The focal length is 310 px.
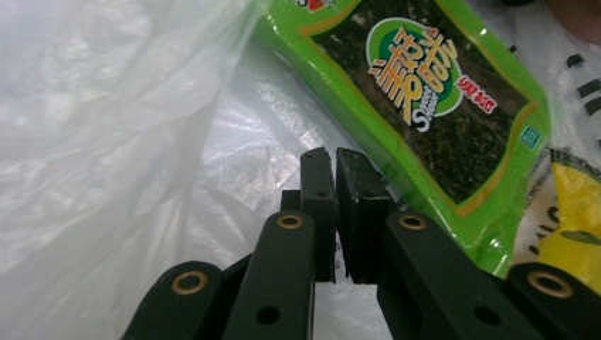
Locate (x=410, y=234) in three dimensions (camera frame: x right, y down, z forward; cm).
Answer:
(2.4, 1.4, 6.8)

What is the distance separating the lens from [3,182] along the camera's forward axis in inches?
3.75

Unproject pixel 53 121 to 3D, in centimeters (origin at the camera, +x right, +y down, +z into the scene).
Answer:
(-8.5, -1.7, 10.5)

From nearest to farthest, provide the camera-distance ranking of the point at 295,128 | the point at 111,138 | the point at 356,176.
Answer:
1. the point at 356,176
2. the point at 111,138
3. the point at 295,128

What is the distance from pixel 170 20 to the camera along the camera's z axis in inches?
5.13

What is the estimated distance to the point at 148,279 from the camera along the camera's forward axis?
3.87 inches

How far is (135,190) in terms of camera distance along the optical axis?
0.106 m

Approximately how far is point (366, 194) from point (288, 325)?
40 mm

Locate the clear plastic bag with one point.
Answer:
(107, 142)

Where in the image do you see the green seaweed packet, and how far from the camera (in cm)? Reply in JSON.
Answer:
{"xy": [425, 92], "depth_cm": 13.3}

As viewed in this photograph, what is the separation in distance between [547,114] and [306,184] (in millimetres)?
139

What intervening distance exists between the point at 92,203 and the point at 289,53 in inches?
3.38

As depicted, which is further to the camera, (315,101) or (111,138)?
(315,101)

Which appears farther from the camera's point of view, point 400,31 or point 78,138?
point 400,31

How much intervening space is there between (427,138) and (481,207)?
0.034 metres

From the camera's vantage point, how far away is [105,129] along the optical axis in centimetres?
10.9

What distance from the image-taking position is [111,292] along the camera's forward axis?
0.094 metres

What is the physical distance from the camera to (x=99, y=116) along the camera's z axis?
11.0 centimetres

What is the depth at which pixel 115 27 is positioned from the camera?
123 millimetres
